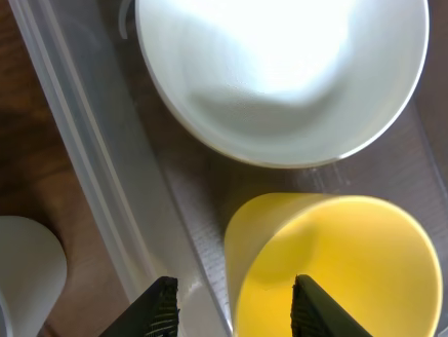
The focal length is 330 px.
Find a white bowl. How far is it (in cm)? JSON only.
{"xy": [284, 67], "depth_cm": 18.5}
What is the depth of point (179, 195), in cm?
19.3
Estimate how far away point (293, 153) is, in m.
0.147
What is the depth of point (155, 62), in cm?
12.6
